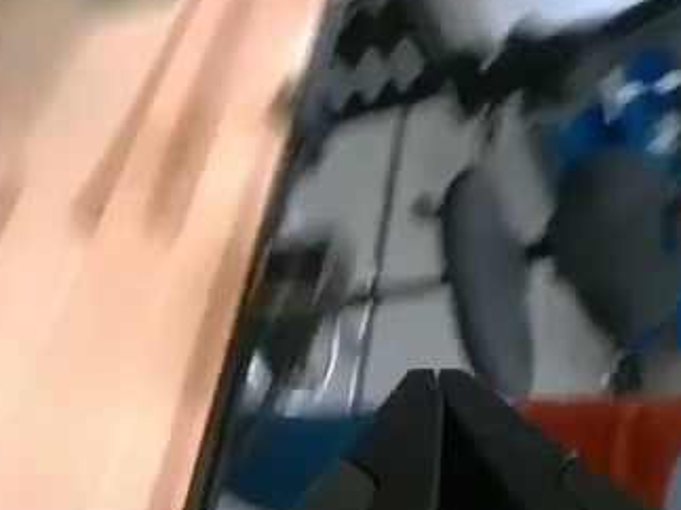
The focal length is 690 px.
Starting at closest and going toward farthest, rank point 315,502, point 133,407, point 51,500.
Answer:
point 315,502
point 51,500
point 133,407

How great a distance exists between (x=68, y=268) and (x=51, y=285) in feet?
0.052

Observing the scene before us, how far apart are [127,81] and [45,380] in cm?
20.6

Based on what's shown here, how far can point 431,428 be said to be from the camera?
81 millimetres

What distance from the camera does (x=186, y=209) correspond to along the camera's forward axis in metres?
0.485

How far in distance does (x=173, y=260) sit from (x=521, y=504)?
0.418 metres

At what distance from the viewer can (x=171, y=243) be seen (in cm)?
46.1

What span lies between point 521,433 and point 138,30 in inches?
18.14

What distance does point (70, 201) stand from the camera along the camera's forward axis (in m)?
0.394

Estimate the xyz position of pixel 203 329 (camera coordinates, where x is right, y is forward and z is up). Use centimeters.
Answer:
(-9.3, 47.1, -5.2)

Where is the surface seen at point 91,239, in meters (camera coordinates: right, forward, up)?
(-0.142, 0.401, 0.009)

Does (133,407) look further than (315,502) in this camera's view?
Yes

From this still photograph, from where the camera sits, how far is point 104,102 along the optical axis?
0.434 meters

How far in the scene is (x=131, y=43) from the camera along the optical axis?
0.468 m

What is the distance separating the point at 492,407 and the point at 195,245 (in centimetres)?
41.5

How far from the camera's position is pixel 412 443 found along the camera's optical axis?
0.251 ft

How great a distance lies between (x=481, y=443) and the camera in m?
0.076

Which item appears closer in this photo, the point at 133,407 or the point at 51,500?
the point at 51,500

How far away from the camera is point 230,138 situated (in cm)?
55.1

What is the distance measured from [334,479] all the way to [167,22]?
0.493m

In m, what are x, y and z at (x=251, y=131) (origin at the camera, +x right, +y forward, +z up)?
(-0.072, 0.577, 0.102)

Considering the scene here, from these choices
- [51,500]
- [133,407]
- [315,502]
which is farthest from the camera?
[133,407]
